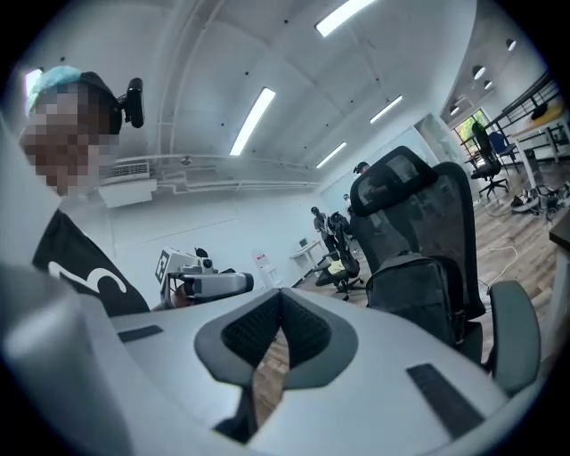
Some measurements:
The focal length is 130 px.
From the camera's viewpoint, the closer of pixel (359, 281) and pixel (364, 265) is pixel (359, 281).
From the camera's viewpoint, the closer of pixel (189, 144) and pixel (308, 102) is pixel (189, 144).
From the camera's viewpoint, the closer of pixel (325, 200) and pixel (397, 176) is pixel (397, 176).
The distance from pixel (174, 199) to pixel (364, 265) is 4.07 m.
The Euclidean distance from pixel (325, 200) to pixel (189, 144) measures 4.89 m.
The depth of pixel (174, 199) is 2.34 m.
